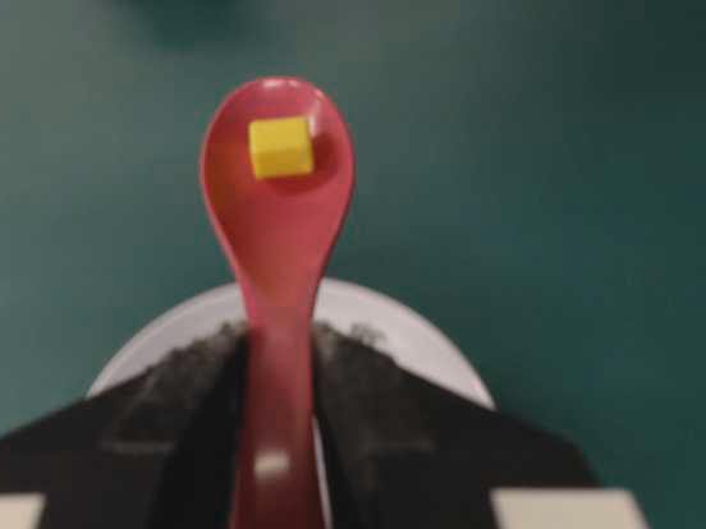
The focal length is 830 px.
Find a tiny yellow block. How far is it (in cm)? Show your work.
Location: (278, 141)
Opposite edges: (251, 150), (311, 143)
Apparent size = √((311 - 251)² + (150 - 143)²) = 60 px
True size ≈ 1.3 cm
Depth = focal length × true size / apparent size = 830 × 1.3 / 60 = 18.0 cm
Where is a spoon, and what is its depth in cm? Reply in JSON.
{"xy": [278, 226], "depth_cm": 17.4}
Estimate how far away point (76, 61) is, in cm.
46.5
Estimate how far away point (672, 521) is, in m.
0.316
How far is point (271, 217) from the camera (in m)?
0.175
